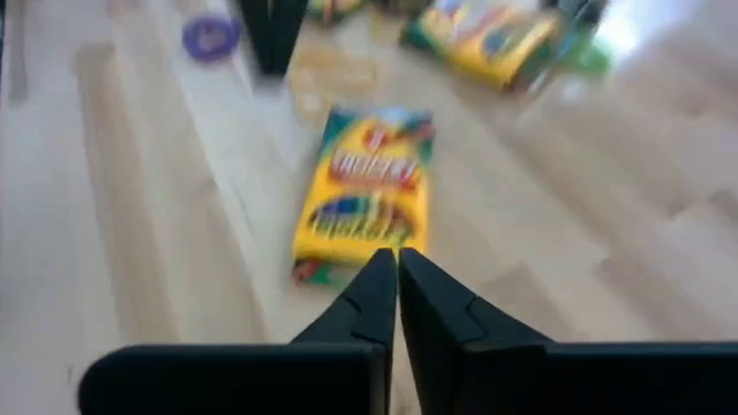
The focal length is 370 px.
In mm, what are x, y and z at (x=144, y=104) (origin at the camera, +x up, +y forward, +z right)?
(81, 291, -174)

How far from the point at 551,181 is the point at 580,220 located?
1.13 inches

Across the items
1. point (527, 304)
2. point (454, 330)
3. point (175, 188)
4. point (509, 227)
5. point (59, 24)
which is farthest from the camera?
point (59, 24)

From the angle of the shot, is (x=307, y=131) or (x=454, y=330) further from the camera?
(x=307, y=131)

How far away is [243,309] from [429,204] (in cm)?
11.9

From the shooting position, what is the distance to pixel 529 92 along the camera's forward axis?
0.26 metres

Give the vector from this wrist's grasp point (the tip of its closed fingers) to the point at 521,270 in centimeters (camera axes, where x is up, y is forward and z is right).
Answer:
(-1.4, 8.6, 7.0)

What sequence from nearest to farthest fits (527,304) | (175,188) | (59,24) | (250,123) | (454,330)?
(454,330)
(527,304)
(175,188)
(250,123)
(59,24)

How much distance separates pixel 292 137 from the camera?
0.26 m

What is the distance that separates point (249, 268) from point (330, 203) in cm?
5.8

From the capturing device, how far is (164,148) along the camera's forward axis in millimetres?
264

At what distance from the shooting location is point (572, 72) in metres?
0.27

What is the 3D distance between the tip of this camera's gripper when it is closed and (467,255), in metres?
0.10

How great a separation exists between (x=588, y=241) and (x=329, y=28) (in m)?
0.26

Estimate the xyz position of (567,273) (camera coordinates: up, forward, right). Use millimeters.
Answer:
(-34, 192, 103)

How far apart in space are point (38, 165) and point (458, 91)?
0.31 m

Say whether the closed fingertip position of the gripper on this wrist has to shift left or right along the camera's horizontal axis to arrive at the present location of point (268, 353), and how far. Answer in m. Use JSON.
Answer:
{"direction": "left", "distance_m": 0.020}

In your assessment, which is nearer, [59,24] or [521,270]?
[521,270]

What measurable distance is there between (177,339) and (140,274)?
0.05 meters

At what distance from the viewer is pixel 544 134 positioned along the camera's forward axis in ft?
0.79

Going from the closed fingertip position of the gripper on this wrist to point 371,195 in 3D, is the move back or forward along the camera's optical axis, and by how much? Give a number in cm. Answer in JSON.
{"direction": "forward", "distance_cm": 10.5}

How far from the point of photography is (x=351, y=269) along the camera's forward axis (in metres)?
0.20

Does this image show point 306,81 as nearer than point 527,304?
No

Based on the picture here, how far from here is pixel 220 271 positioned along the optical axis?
0.21m

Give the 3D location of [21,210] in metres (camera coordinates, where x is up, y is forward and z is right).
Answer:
(-0.002, 0.246, -0.230)

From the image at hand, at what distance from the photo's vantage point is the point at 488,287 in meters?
0.19

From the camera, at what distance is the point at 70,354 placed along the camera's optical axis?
19.3cm
